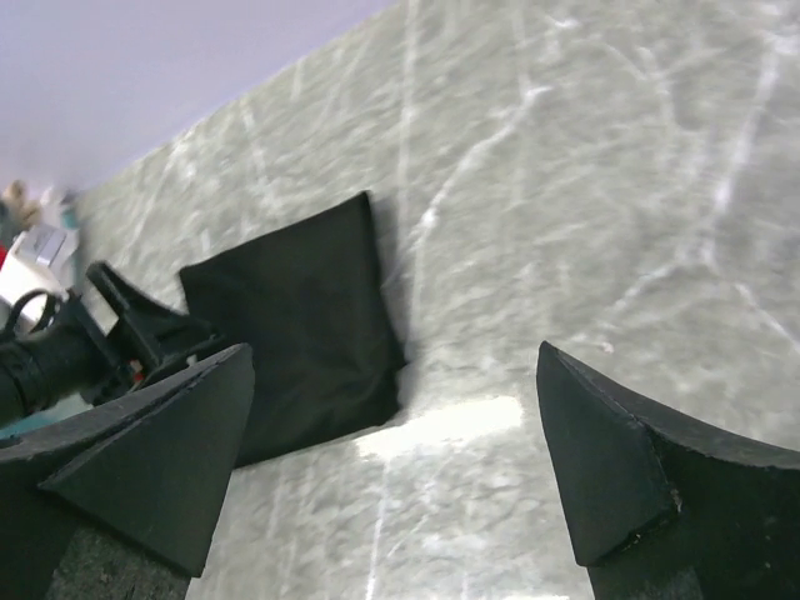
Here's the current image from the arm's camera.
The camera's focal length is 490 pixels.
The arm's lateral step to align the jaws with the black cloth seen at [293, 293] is 0.11 meters left.
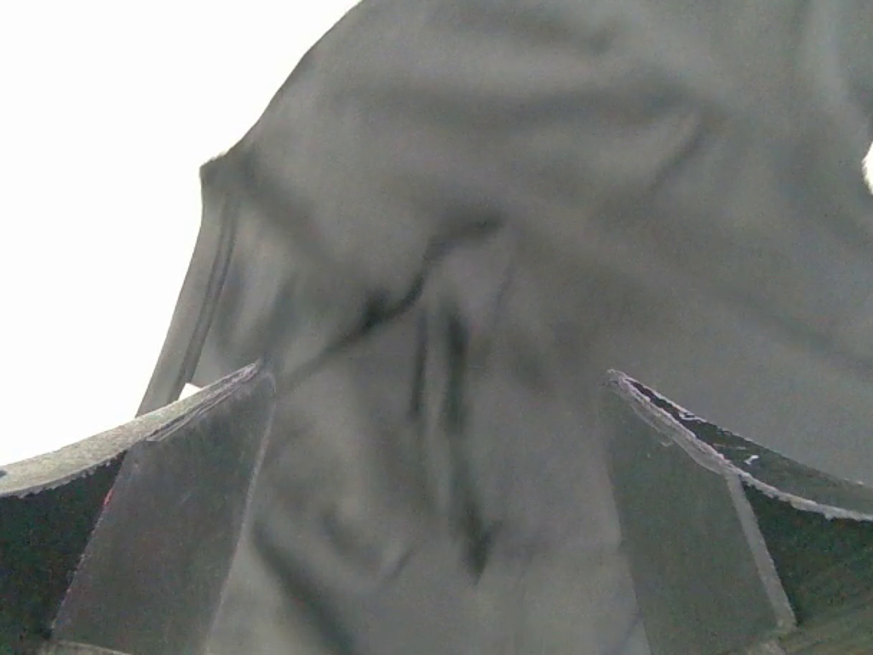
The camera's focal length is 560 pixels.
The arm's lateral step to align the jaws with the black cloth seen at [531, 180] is 0.03 meters right.
